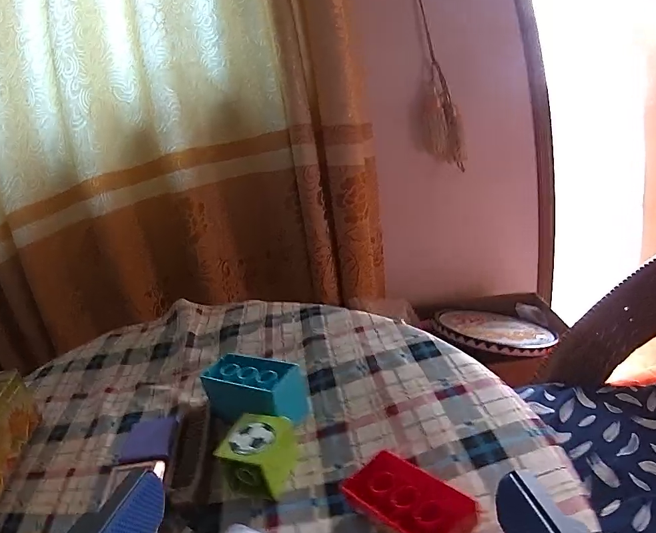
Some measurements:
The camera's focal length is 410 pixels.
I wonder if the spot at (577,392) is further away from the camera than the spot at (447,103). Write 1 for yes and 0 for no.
0
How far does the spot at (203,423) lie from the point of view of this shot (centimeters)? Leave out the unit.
25.4
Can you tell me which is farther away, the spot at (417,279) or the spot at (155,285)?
spot at (417,279)
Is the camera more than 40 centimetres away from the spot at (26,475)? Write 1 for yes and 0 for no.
0
